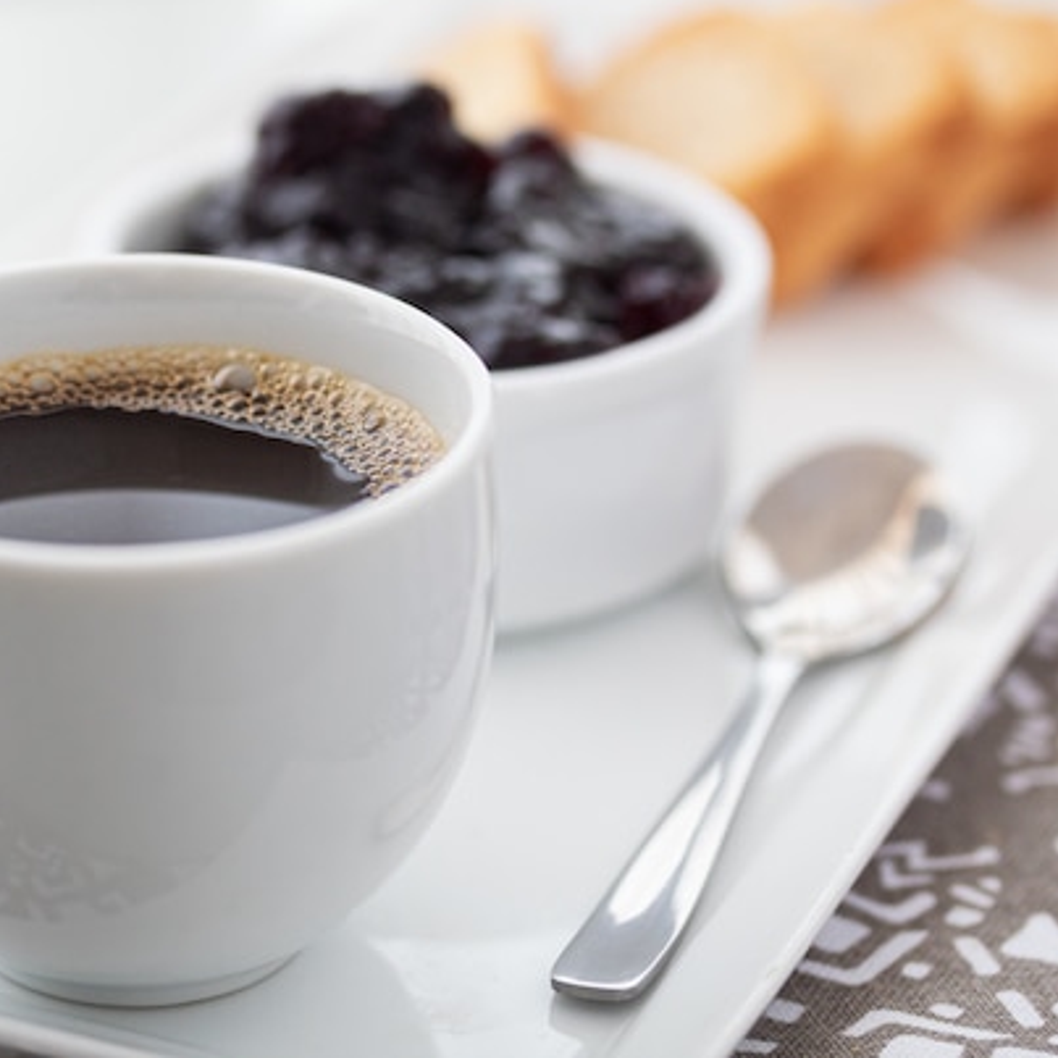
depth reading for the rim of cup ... 12.4 in
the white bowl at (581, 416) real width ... 3.3 in
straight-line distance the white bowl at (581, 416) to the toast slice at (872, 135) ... 5.0 in
